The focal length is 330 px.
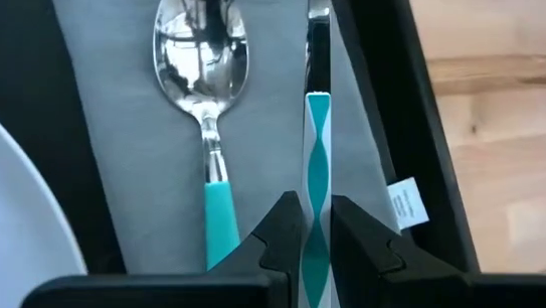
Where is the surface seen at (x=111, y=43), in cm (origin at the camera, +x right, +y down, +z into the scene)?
(-6.5, -4.4, 13.1)

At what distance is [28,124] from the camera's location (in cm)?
12.9

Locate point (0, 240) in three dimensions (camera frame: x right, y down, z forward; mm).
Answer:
(-95, 30, 116)

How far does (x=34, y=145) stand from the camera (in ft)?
0.423

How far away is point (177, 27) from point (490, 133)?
21.1 centimetres

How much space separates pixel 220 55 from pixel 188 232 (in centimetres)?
7.7

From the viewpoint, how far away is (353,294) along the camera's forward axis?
0.076m

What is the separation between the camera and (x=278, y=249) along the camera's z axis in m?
0.068

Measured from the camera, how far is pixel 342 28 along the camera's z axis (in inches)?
6.91

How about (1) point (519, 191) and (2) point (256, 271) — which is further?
(1) point (519, 191)

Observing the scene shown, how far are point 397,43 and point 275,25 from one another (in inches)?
2.83

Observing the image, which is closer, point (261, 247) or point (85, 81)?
point (261, 247)

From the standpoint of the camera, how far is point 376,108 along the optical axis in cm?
17.9

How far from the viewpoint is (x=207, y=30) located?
0.140 meters

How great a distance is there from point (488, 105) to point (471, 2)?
7.2 cm

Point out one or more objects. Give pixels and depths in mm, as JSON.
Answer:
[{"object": "spoon", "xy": [201, 87], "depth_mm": 140}, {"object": "napkin", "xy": [121, 117], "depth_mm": 133}]

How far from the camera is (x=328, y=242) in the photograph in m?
0.088

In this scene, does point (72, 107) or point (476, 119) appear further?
point (476, 119)
